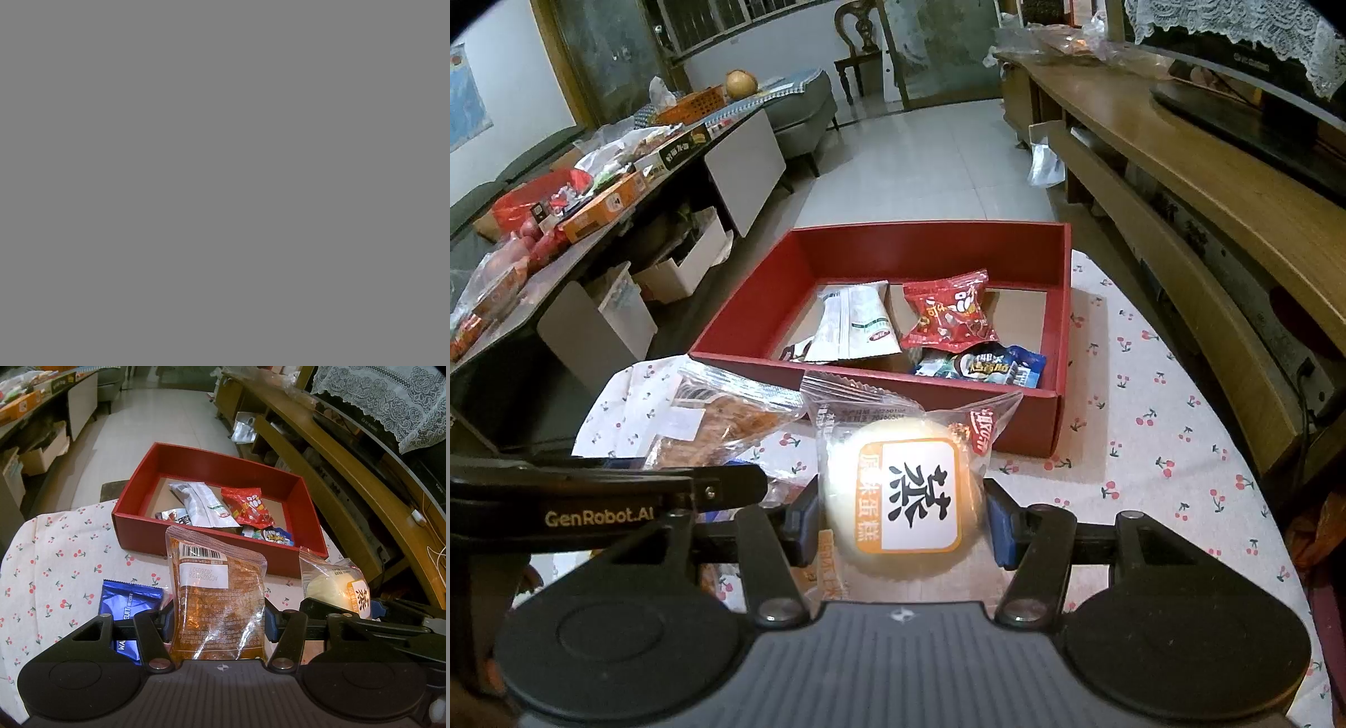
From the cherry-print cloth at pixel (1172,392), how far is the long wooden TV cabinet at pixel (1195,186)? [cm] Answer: distance from the cherry-print cloth at pixel (1172,392) to the long wooden TV cabinet at pixel (1195,186) is roughly 17.1 cm
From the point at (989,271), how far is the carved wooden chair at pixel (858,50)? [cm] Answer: distance from the point at (989,271) to the carved wooden chair at pixel (858,50) is roughly 346.0 cm
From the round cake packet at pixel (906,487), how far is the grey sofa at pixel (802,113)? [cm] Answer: distance from the round cake packet at pixel (906,487) to the grey sofa at pixel (802,113) is roughly 164.7 cm
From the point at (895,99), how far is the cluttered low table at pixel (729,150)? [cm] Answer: distance from the point at (895,99) to the cluttered low table at pixel (729,150) is roughly 180.9 cm
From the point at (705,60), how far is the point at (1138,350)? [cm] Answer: distance from the point at (705,60) to the point at (1138,350) is roughly 404.6 cm
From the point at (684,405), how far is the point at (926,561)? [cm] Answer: distance from the point at (684,405) to the point at (926,561) is roughly 15.4 cm
